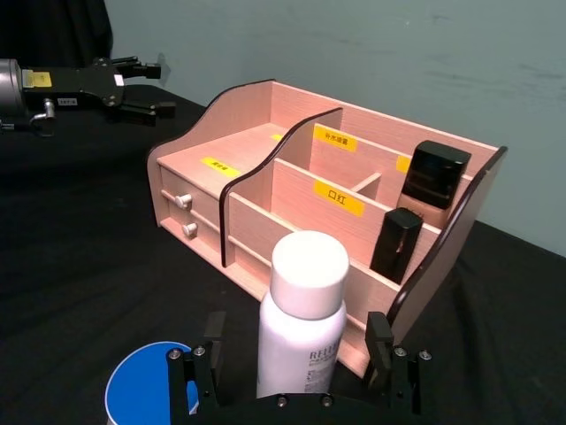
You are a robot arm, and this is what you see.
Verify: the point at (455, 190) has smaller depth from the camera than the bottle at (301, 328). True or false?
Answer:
False.
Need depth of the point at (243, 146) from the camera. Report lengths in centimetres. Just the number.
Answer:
39.8
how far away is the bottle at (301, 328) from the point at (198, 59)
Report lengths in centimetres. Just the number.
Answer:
69.6
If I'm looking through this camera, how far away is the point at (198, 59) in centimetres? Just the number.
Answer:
71.9
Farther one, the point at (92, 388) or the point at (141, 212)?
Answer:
point at (141, 212)
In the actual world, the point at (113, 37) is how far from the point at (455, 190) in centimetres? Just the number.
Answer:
97.5
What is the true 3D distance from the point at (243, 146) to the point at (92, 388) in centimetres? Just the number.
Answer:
26.8
